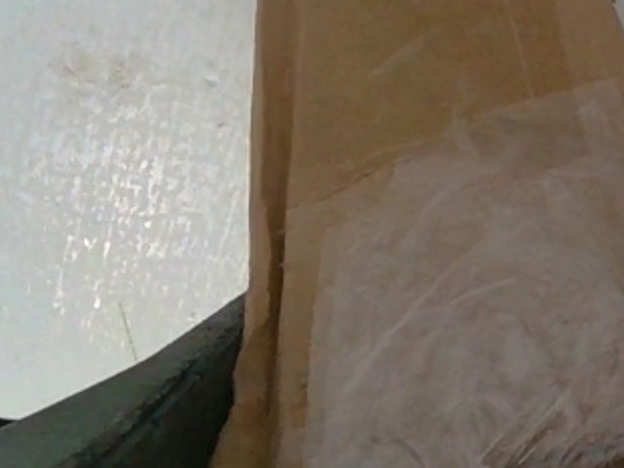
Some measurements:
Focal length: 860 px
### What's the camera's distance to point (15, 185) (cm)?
about 28 centimeters

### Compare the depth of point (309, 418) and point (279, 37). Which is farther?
point (279, 37)

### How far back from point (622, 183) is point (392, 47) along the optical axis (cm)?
about 4 centimeters

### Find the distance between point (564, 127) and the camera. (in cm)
about 14 centimeters

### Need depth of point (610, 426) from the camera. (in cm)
about 10 centimeters

